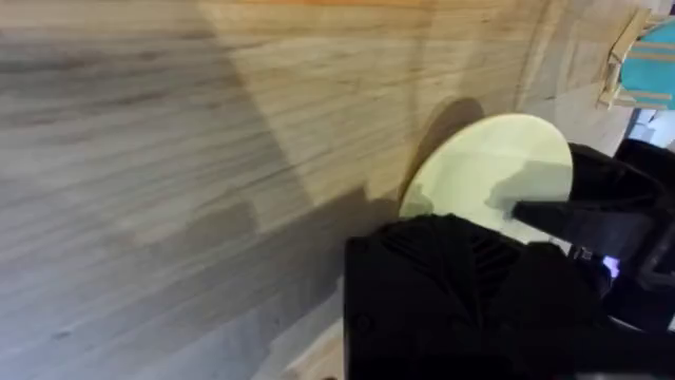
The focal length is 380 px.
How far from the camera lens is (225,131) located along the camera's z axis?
4.20 inches

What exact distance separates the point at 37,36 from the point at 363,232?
0.444ft

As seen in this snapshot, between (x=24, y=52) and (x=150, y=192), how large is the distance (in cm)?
3.8

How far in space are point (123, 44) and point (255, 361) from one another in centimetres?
11.9

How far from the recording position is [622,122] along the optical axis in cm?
79.9

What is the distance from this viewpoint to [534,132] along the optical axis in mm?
193

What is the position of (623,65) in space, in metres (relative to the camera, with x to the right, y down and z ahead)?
(0.387, -0.171, 0.513)

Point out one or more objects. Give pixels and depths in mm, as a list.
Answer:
- wooden dish rack [622, 58]: 464 mm
- teal plate [652, 64]: 492 mm

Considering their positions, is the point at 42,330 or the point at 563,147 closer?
the point at 42,330

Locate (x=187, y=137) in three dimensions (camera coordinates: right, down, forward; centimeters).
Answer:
(-3.8, -1.4, 9.9)

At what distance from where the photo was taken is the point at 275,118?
118 millimetres

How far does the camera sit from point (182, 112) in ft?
0.32

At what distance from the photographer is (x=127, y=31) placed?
0.267 feet

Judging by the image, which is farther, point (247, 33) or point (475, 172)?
point (475, 172)

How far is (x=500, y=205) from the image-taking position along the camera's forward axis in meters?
0.21

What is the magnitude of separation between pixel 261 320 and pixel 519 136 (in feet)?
0.49

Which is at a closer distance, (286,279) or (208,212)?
(208,212)

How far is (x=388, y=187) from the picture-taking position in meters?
0.18
